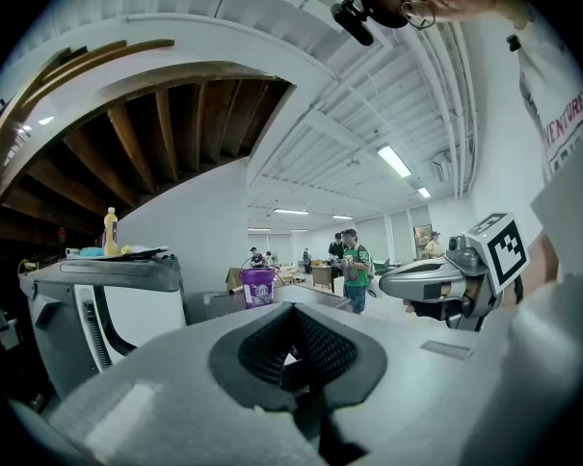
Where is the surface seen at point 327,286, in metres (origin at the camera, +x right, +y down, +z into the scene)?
(1.166, 1.749, 4.531)

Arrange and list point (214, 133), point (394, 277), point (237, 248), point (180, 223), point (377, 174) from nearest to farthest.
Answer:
point (394, 277)
point (214, 133)
point (180, 223)
point (237, 248)
point (377, 174)

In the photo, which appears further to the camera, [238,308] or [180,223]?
[180,223]

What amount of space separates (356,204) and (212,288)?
4.57 metres

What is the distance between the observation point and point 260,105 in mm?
1180

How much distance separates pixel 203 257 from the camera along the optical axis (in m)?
1.56

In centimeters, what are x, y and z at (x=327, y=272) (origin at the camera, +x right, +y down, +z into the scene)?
(113.7, 127.6, 448.6)

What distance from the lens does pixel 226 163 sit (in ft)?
5.69

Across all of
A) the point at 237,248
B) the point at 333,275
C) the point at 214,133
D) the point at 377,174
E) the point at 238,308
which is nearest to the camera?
the point at 238,308

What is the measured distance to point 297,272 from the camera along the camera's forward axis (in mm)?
5726

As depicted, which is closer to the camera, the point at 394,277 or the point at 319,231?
the point at 394,277

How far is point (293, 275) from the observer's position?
559.3 cm

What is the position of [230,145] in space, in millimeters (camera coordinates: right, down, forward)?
(-745, -1079, 1558)

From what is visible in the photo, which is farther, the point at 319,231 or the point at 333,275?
the point at 319,231

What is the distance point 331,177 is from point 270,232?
3.44 metres

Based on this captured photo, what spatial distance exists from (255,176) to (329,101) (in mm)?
1567

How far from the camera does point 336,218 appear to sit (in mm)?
5324

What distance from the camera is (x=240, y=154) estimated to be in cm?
183.4

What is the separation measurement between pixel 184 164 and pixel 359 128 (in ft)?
7.26

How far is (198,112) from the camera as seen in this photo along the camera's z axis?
2.463ft

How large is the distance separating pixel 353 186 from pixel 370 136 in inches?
64.26

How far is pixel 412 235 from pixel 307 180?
4394mm

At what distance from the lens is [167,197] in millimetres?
1331
